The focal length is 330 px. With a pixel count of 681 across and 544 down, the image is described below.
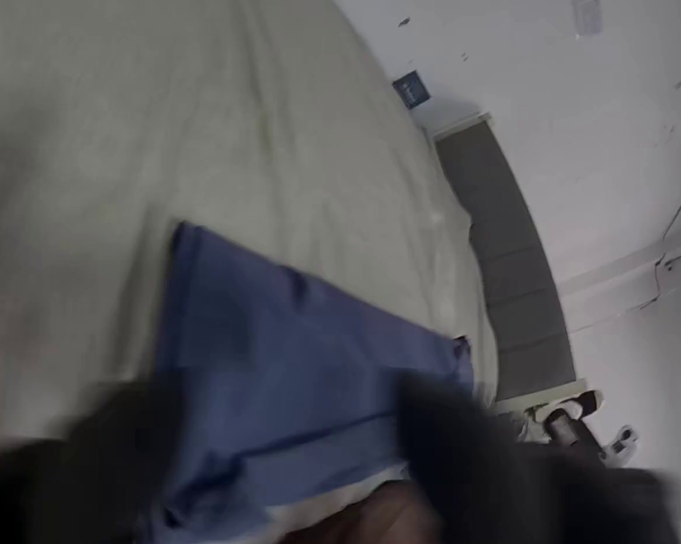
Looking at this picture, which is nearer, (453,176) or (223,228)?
(223,228)

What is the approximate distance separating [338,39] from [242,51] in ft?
1.449

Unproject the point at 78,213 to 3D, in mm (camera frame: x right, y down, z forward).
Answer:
(-113, -22, 112)

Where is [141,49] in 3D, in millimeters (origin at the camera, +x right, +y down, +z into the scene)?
(-119, -135, 146)

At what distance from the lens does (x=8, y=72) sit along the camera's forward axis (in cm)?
7.4

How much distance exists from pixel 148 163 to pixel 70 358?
108mm

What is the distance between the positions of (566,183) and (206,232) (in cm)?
264.1

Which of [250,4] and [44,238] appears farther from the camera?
[250,4]

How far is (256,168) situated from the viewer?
9.64 inches

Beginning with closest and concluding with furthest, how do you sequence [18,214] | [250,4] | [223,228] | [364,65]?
[18,214] → [223,228] → [250,4] → [364,65]

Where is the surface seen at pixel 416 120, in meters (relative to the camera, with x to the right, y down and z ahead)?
(0.389, -0.712, 1.472)

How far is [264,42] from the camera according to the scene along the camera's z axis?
0.939ft

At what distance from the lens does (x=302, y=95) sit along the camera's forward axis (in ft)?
1.136

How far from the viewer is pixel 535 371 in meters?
0.960

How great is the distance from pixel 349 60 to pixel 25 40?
65.3 cm

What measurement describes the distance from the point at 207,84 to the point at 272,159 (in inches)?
3.40

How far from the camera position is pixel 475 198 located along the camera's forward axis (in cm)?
123.4

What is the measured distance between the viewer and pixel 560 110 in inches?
55.57

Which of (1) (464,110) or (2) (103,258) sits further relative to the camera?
(1) (464,110)

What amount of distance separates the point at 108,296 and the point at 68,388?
0.147 feet

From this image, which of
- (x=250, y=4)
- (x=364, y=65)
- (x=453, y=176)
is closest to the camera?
(x=250, y=4)

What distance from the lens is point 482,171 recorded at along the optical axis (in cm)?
125.9

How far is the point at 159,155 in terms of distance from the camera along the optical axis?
0.521ft
